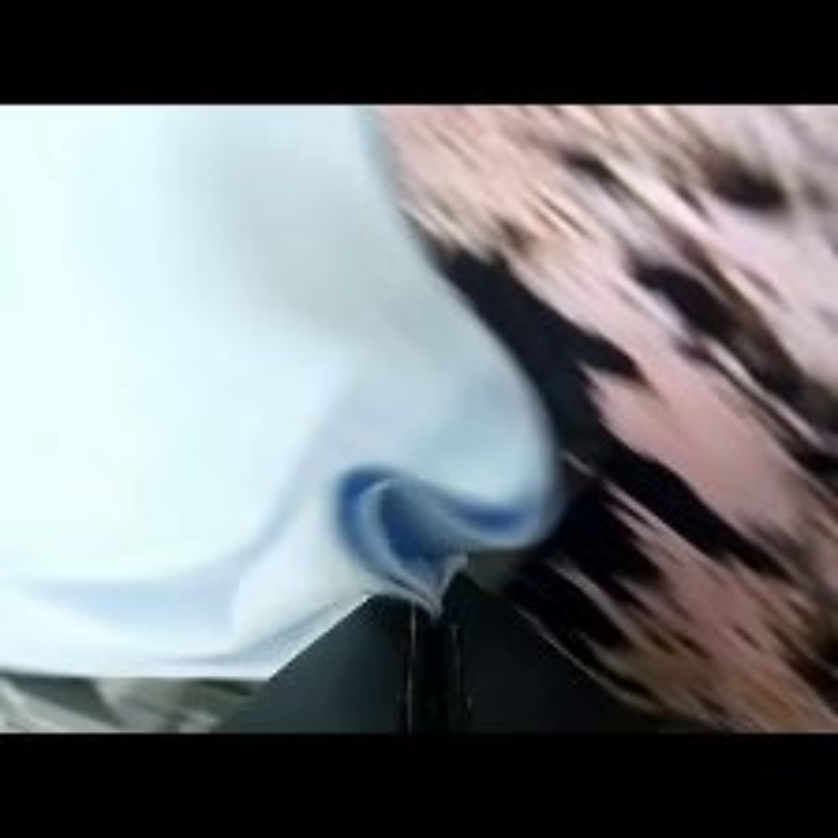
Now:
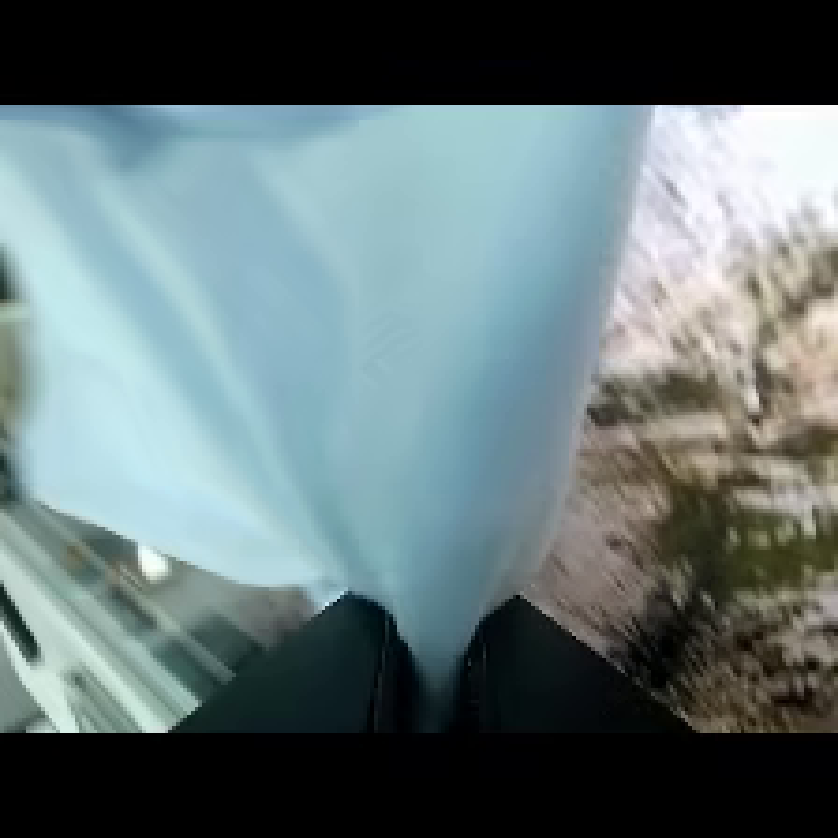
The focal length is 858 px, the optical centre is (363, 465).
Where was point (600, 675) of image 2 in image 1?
on the gripper
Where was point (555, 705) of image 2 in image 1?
on the gripper
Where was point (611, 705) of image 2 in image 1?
on the gripper
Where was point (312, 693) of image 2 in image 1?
on the gripper
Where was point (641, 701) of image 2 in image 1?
on the gripper
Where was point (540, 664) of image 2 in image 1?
on the gripper
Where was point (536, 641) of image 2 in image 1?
on the gripper
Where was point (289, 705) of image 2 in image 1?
on the gripper
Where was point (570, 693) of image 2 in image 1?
on the gripper
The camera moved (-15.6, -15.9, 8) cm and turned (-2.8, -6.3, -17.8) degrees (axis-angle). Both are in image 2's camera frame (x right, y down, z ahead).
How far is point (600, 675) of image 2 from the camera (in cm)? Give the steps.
Match in image 1: it moves with the camera, so can't triangulate
Estimated depth: about 11.6 cm
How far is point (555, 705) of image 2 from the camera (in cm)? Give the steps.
Match in image 1: it moves with the camera, so can't triangulate
Estimated depth: about 10.7 cm
